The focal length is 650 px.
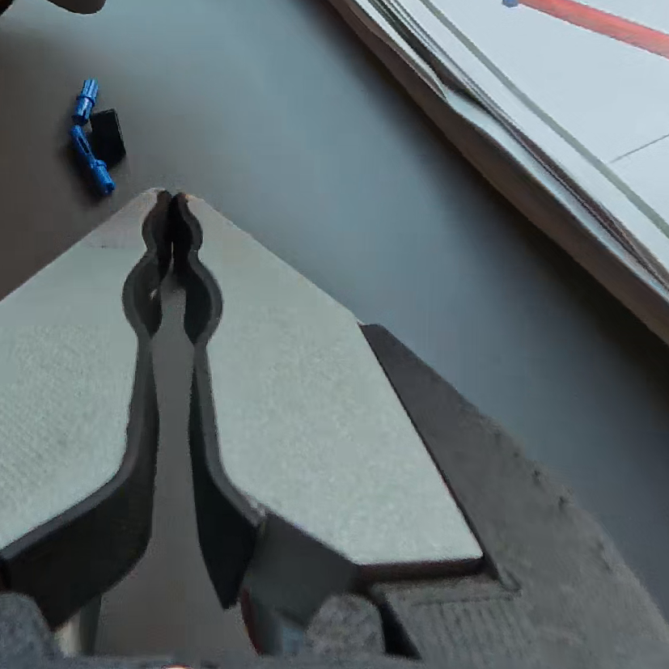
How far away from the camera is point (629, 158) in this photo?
0.544 ft

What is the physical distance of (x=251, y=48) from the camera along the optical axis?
0.20 m

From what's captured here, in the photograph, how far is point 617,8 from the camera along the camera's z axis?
0.19 metres

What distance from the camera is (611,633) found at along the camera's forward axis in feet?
0.23

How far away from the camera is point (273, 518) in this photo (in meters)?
0.07

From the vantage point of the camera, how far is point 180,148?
184mm

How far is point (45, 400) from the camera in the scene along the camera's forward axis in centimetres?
7.7

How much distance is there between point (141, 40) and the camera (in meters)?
0.19
